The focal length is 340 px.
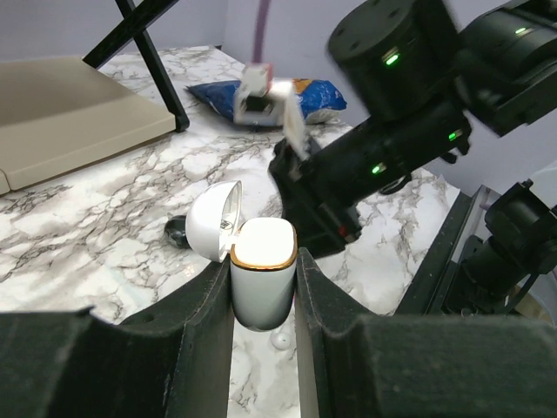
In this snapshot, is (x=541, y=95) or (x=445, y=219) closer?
(x=541, y=95)

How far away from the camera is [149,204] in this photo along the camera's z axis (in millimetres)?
412

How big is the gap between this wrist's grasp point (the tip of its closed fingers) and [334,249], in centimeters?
16.9

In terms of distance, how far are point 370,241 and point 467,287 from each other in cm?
14.0

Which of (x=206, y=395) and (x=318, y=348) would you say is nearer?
(x=318, y=348)

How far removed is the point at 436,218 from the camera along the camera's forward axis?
0.579m

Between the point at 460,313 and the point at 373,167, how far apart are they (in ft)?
0.861

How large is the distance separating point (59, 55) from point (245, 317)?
70.9 cm

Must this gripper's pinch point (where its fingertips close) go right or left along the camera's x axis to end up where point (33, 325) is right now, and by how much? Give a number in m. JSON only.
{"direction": "left", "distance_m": 0.018}

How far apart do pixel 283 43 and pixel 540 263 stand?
2.328 ft

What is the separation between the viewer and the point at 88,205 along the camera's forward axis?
384 millimetres

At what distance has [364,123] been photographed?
0.884 ft

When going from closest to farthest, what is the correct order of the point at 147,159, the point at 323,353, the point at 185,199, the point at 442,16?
the point at 323,353, the point at 442,16, the point at 185,199, the point at 147,159

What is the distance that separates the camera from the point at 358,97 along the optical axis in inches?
9.29

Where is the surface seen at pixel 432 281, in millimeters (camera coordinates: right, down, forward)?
(206, 93, 458)

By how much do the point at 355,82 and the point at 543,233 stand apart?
0.295m

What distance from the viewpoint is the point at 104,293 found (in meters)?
0.313

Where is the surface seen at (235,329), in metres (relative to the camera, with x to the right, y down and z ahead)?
(-0.043, 0.111, 0.325)

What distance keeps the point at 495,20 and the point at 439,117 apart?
7.7 centimetres

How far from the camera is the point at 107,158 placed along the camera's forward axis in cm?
45.1

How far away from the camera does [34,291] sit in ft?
0.975

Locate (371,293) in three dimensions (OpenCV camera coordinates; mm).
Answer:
(109, 96, 410)

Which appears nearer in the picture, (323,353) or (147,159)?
(323,353)

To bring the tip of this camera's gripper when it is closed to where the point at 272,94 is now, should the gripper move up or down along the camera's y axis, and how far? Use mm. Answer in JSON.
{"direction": "up", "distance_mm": 106}

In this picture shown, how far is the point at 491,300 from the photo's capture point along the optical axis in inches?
17.45

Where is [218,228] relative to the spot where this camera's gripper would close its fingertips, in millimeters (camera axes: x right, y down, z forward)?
(-13, -14, -44)

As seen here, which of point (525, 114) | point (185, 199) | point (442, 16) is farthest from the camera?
point (185, 199)
